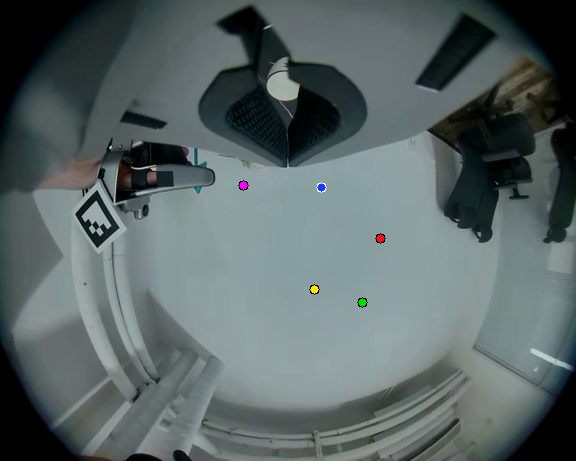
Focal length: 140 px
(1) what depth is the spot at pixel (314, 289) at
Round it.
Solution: 0.73 m
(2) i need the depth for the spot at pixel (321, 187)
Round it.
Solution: 0.73 m
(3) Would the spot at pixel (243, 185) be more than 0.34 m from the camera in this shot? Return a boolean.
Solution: true
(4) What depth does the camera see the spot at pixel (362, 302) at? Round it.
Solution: 0.74 m
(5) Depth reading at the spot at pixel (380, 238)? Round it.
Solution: 0.74 m
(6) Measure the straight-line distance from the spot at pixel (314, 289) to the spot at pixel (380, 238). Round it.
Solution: 0.51 m
